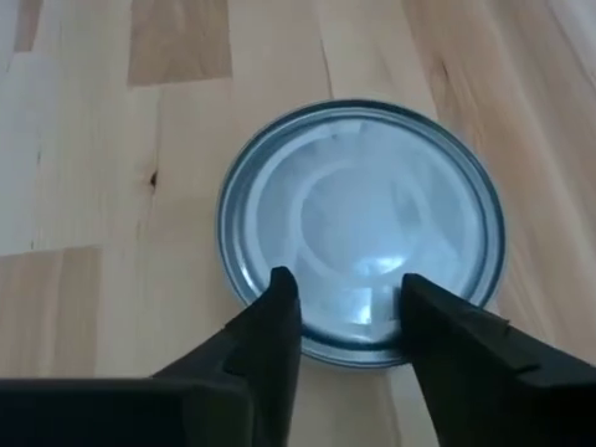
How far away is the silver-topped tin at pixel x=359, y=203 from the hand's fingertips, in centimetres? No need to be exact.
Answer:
~3 cm
